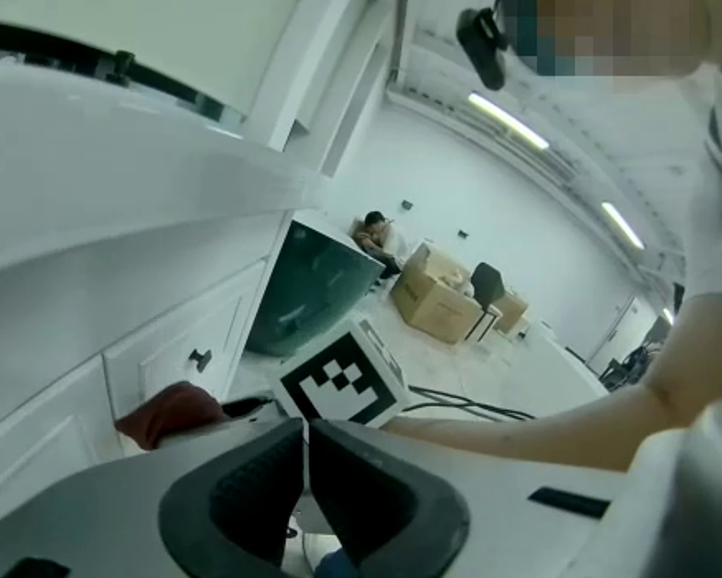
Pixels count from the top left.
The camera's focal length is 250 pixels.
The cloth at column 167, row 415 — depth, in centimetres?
Roughly 14.4cm.

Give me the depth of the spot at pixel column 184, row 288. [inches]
I'd estimate 6.9in.

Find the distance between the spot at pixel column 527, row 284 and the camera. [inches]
Close to 189.7in.

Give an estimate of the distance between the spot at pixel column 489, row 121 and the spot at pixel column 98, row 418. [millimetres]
About 4936mm.

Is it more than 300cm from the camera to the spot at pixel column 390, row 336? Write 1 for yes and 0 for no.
0

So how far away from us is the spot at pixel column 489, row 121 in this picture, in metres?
The camera is 3.513m from the spot at pixel column 489, row 121.

